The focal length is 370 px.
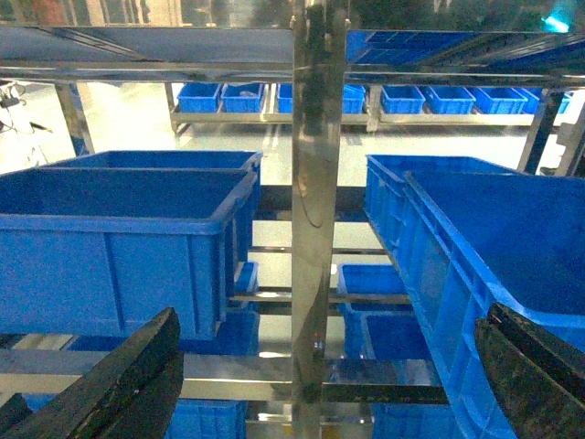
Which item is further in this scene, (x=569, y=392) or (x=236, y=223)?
(x=236, y=223)

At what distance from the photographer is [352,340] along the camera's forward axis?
103.3 cm

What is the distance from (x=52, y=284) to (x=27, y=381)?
0.122 m

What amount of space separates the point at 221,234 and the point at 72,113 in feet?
2.719

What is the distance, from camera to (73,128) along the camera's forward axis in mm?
1032

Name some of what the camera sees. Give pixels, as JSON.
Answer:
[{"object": "upright shelf post", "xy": [315, 183]}]

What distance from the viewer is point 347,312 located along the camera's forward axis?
103.8 cm

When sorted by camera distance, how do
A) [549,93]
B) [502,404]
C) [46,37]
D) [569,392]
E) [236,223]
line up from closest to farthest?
[569,392]
[502,404]
[46,37]
[236,223]
[549,93]

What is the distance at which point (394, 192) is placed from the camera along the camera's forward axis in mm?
696

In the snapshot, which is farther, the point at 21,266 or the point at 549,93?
the point at 549,93

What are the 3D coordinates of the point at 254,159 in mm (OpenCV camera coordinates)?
(-121, -173, 928)

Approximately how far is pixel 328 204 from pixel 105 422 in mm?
263

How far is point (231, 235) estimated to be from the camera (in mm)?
534

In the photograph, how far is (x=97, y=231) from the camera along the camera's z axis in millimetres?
433

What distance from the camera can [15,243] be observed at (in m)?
0.446

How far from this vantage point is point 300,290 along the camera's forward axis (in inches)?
14.42

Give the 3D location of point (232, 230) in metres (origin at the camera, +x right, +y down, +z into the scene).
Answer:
(-0.102, 0.004, 0.538)

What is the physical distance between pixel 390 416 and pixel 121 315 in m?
0.533
